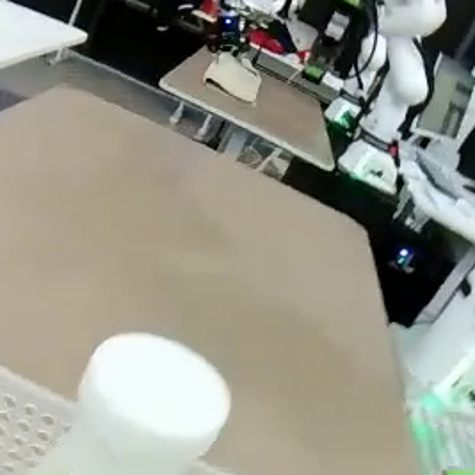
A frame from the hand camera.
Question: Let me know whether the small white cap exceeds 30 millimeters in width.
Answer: Yep.

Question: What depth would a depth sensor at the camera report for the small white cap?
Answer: 212 millimeters.

